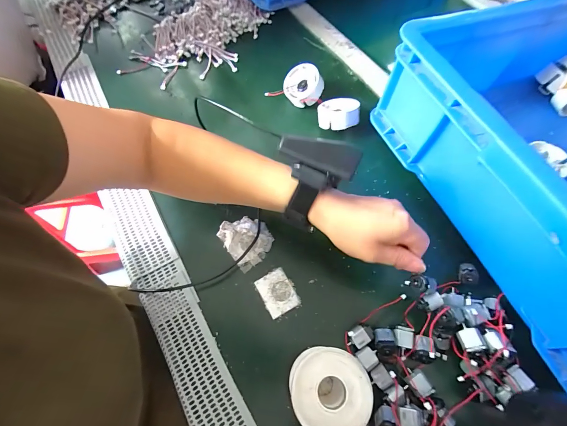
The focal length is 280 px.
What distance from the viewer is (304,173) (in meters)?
0.249

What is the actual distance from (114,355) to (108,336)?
0.63 inches

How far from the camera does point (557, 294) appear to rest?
238mm

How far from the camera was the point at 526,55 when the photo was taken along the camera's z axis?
398mm

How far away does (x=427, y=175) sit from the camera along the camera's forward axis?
33.5cm

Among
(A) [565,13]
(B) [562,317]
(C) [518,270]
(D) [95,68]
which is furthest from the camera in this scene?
(D) [95,68]

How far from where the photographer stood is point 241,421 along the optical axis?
269 mm

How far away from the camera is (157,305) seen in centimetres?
31.0

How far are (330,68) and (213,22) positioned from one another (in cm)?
22.2

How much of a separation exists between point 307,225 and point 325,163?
12.1 centimetres

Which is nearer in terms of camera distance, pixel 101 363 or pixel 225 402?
pixel 101 363

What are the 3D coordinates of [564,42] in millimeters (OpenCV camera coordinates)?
(381, -231, 385)

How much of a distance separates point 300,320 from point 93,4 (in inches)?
26.17

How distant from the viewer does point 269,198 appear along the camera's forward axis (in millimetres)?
276

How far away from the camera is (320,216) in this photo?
0.258 m

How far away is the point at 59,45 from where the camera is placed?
1.595 feet

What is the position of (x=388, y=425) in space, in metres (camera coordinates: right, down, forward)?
(0.089, 0.180, 0.241)

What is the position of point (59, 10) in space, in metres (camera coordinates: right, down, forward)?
(-0.408, -0.369, 0.516)

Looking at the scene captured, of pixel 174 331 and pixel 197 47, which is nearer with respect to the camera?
pixel 174 331

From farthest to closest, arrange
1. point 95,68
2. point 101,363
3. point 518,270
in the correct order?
1. point 95,68
2. point 518,270
3. point 101,363

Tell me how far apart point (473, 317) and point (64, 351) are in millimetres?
346

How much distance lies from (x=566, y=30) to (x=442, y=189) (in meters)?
0.278

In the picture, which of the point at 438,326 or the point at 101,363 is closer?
the point at 101,363
